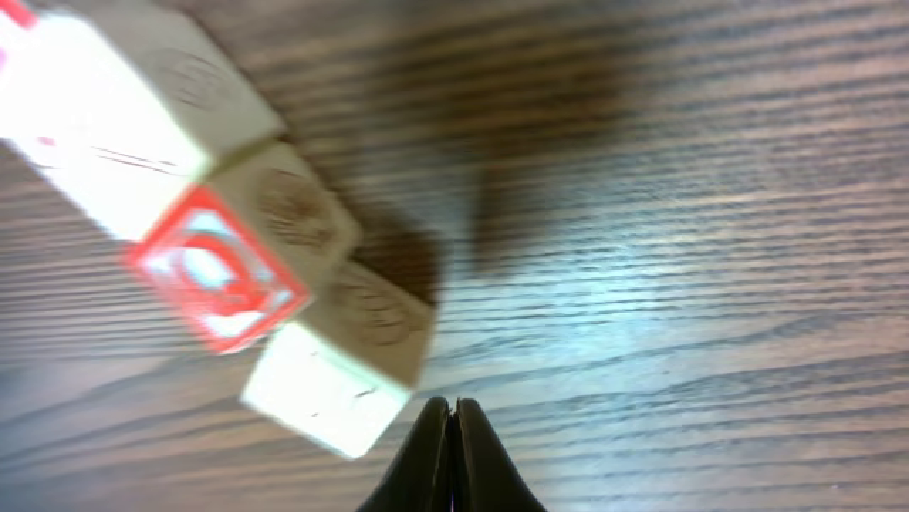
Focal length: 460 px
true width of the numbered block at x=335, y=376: 2.9 cm
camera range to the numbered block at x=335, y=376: 9.6 cm
